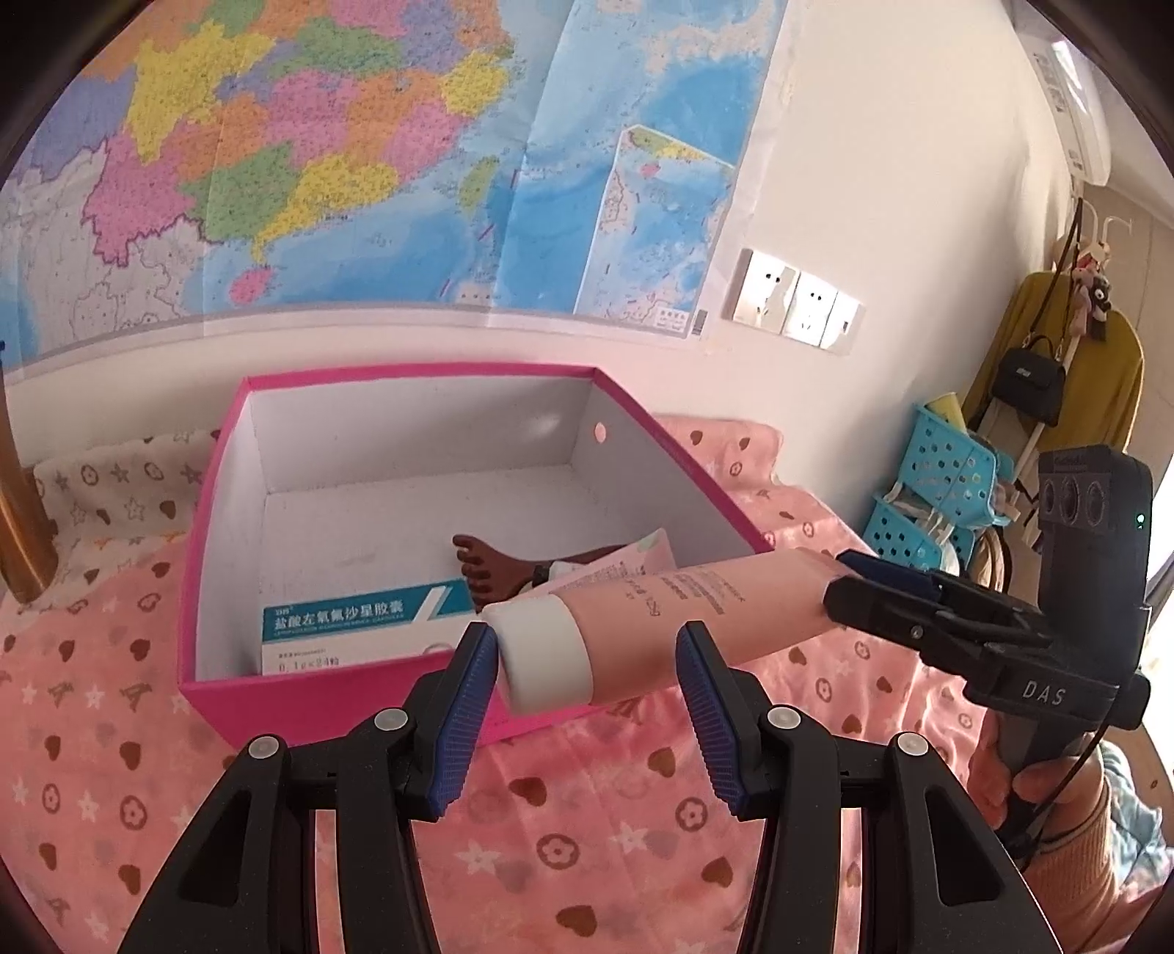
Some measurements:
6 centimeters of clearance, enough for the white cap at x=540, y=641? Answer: yes
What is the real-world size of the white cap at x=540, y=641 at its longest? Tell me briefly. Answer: Around 3 centimeters long.
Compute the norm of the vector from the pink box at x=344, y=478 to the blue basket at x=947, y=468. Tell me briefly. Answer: About 97 centimeters.
